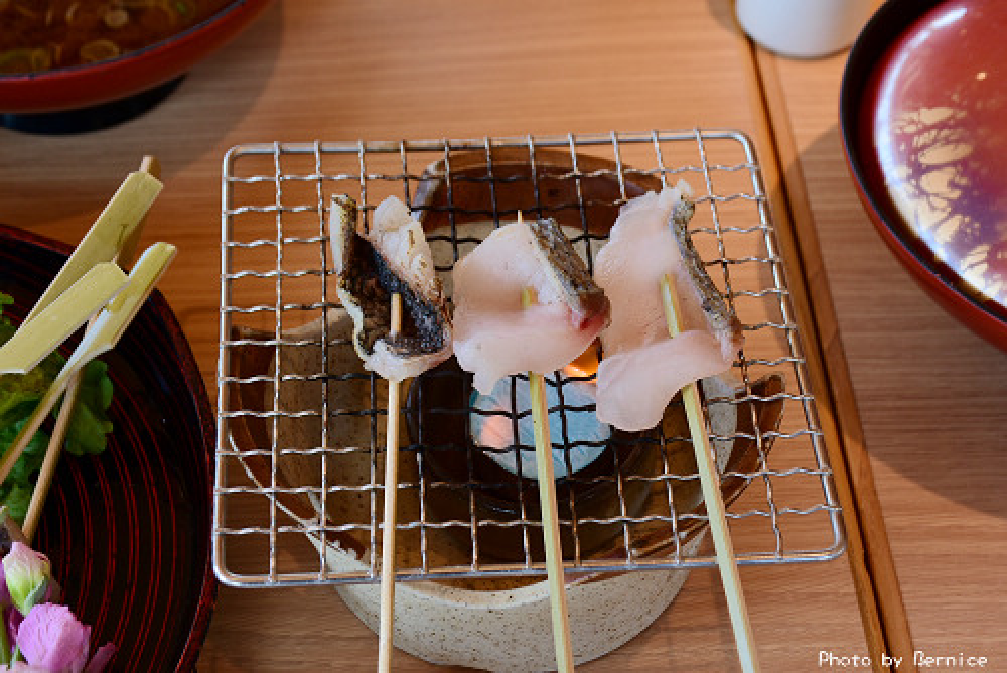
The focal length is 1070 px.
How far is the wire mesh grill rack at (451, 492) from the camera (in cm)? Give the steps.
Edges: (220, 354), (815, 354)
Physical span ≈ 24.3 cm
Apparent span = 815 - 220 = 595 px
Depth = focal length · physical span / apparent span = 1070 · 24.3 / 595 = 43.7 cm
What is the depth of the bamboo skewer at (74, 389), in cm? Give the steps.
Edges: (154, 157), (20, 528)
Physical span ≈ 14.6 cm
Apparent span = √((154 - 20)² + (528 - 157)²) = 394 px
Depth = focal length · physical span / apparent span = 1070 · 14.6 / 394 = 39.6 cm
